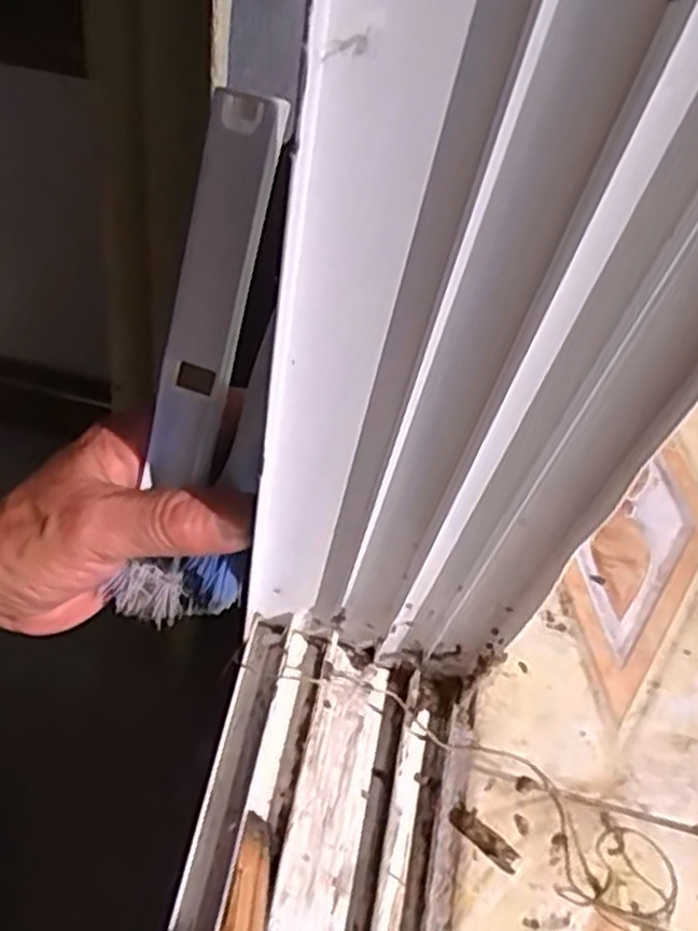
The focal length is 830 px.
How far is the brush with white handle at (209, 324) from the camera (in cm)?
25.2
